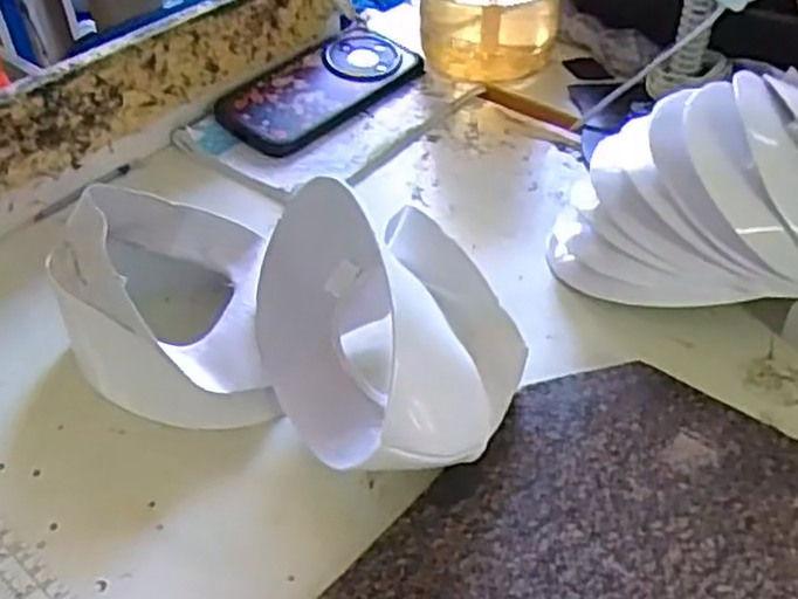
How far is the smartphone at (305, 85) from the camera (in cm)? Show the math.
Opposite edges: (236, 136), (400, 45)
Physical span across the view ≈ 15.0 cm
Span in the image = sqrt((400 - 236)^2 + (136 - 45)^2) = 188 px
Focal length ≈ 830 px
Depth = focal length * physical span / span in the image = 830 * 15.0 / 188 = 66.2 cm
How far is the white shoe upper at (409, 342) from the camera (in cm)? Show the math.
Opposite edges: (336, 178), (336, 469)
Physical span across the view ≈ 14.3 cm
Span in the image = 469 - 178 = 291 px
Depth = focal length * physical span / span in the image = 830 * 14.3 / 291 = 40.8 cm
